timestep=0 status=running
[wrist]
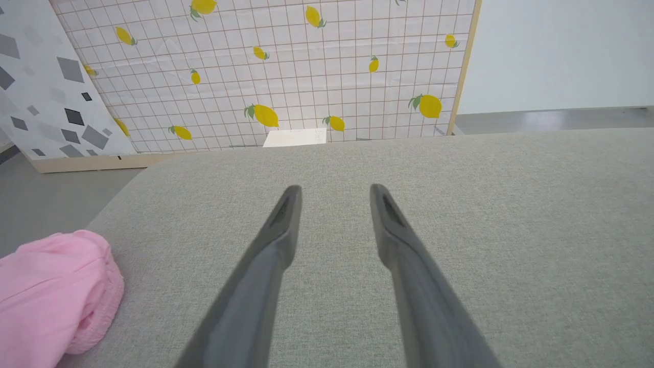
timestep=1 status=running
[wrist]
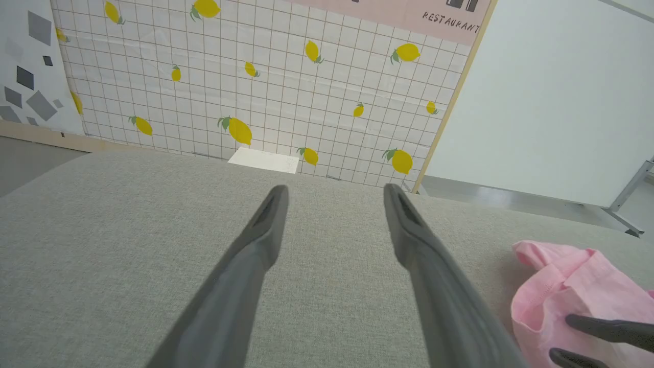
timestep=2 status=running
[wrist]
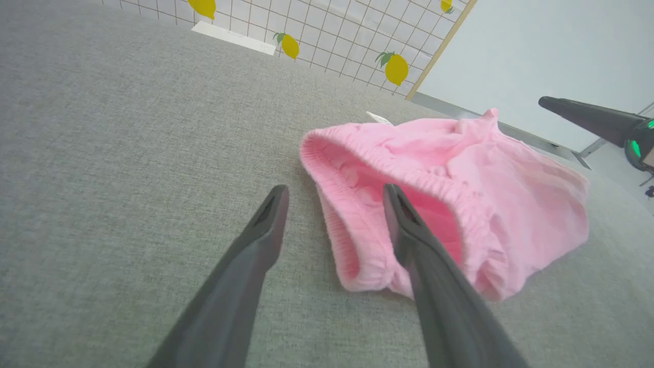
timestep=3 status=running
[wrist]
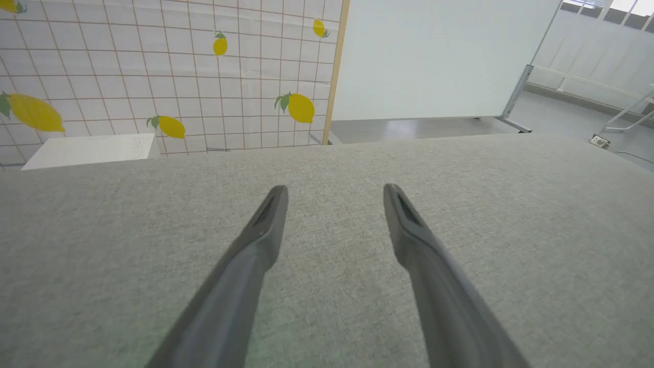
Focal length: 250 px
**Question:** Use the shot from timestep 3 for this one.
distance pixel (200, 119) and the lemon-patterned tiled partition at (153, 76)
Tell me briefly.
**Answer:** Estimated: 134 mm.

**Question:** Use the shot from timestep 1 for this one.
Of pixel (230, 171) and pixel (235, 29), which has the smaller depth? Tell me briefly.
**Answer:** Going with pixel (230, 171).

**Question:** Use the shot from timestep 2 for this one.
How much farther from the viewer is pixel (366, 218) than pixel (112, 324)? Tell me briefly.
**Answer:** About 42 mm further away.

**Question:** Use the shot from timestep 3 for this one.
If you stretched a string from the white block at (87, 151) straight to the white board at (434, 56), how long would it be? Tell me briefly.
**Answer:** The distance is about 1143 mm.

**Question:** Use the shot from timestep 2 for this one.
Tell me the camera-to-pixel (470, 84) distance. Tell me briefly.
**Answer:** Depth: 996 mm.

